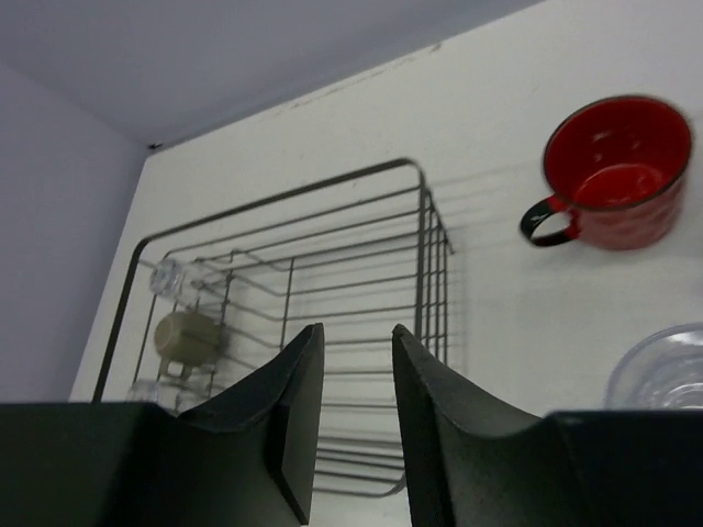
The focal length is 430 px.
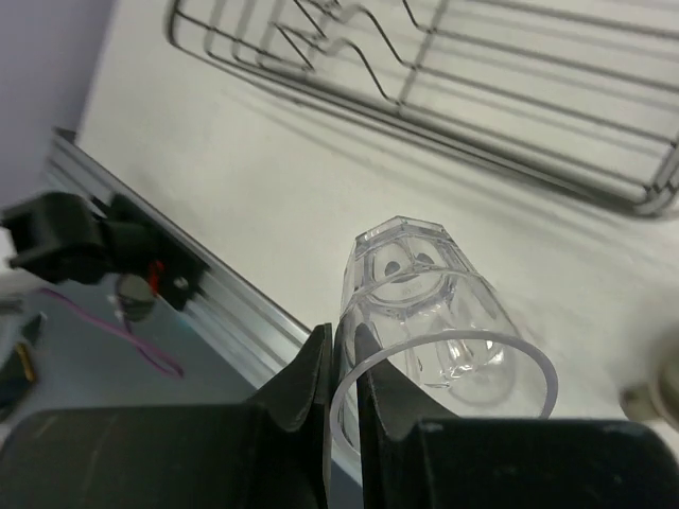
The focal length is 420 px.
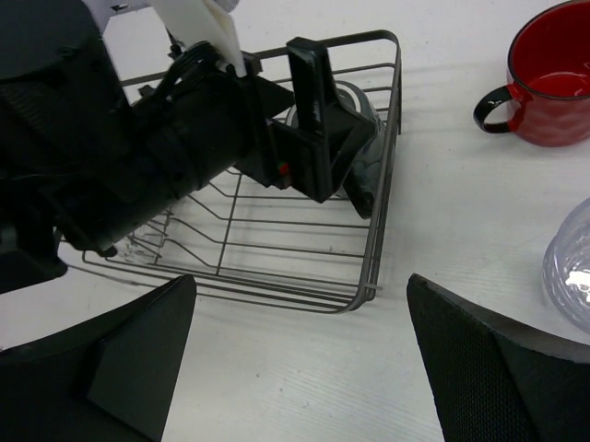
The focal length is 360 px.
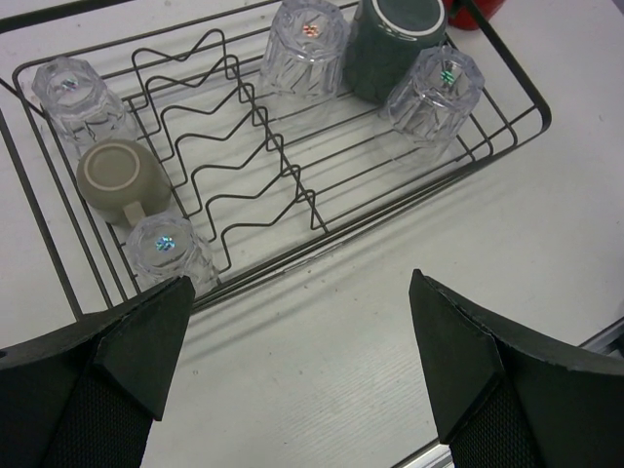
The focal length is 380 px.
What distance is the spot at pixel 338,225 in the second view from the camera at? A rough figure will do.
Approximately 0.40 m.

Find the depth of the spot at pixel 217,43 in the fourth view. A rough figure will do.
Approximately 0.43 m.

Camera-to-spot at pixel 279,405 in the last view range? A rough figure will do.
0.33 m, roughly.

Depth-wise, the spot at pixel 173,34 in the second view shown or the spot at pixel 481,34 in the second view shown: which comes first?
Closer: the spot at pixel 481,34 in the second view shown

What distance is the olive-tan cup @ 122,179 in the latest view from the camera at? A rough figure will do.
0.29 m from the camera.

